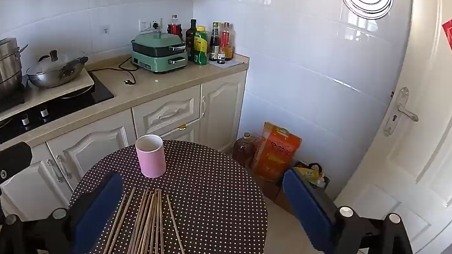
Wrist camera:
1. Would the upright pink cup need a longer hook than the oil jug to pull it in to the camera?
No
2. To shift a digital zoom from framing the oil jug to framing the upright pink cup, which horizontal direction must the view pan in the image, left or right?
Left
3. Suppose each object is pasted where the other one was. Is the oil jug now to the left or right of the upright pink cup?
Left
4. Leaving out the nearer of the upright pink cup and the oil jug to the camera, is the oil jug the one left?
Yes
